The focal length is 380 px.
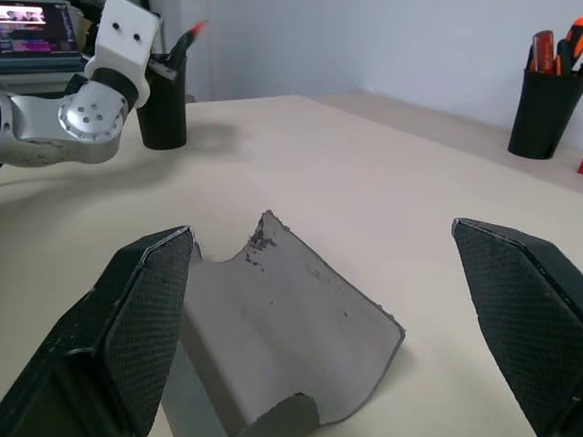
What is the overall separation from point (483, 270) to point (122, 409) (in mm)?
80

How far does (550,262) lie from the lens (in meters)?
0.070

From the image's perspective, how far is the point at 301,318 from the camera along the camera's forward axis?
0.226 meters

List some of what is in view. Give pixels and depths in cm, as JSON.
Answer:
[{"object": "cup", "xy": [163, 113], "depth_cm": 48.4}]

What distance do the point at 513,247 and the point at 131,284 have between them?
0.245 feet

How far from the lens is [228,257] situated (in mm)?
289

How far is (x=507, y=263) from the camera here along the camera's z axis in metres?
0.078

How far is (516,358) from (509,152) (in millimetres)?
573

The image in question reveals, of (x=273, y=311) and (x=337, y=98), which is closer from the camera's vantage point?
(x=273, y=311)

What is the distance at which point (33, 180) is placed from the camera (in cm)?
40.3

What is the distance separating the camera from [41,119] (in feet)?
1.080

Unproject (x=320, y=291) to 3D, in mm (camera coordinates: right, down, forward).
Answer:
(18, 45, 230)

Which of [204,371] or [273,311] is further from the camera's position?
[273,311]

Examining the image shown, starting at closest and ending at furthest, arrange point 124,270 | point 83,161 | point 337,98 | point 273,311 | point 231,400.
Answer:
1. point 124,270
2. point 231,400
3. point 273,311
4. point 83,161
5. point 337,98

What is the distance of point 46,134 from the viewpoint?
12.90 inches

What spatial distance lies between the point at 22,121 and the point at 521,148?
2.022ft

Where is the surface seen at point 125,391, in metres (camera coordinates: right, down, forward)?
(-0.028, 0.029, 0.062)

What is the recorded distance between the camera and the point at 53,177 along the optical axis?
1.344 feet
